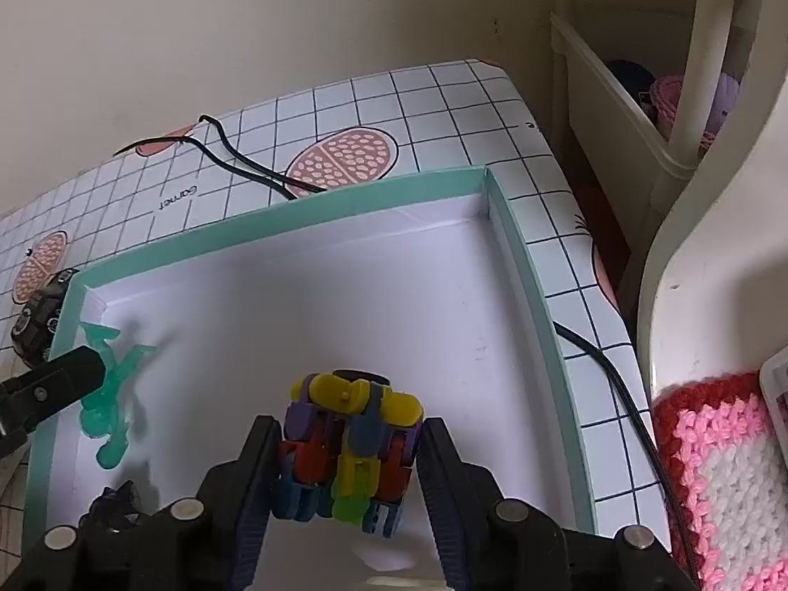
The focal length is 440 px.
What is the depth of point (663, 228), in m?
0.115
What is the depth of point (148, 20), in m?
0.263
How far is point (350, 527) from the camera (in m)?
0.136
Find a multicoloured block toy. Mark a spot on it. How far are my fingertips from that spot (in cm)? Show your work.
Where the fingertips would meet: pixel (346, 432), depth ≈ 12.9 cm
Multicoloured block toy: pixel (350, 445), depth ≈ 10.2 cm
Forward = object depth − fingertip depth = 10.2 − 12.9 = -2.7 cm
Right of the fingertips ≈ 0.1 cm
Down from the fingertips ≈ -0.4 cm
Distance = √(forward² + right² + down²) = √((-2.7)² + 0.1² + (-0.4)²) = 2.7 cm
